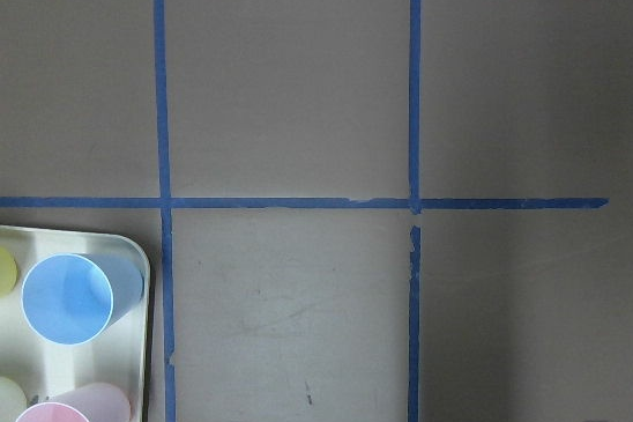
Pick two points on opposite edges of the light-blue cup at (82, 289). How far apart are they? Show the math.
Real span ≈ 8.1 cm
Opposite edges: (82, 254), (82, 342)
Apparent span = 342 - 254 = 88 px
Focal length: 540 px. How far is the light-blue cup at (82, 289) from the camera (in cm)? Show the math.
Depth = focal length × real span / apparent span = 540 × 8.1 / 88 = 49.7 cm
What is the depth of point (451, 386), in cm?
53.0
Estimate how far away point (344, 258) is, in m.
0.520
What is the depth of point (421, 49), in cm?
50.2
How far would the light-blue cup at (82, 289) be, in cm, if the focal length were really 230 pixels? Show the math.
Depth = focal length × real span / apparent span = 230 × 8.1 / 88 = 21.2 cm
